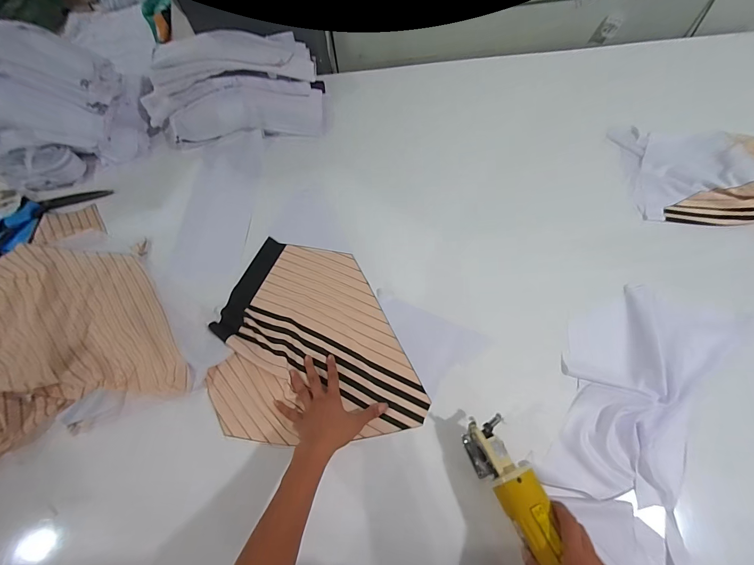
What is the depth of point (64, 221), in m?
0.76
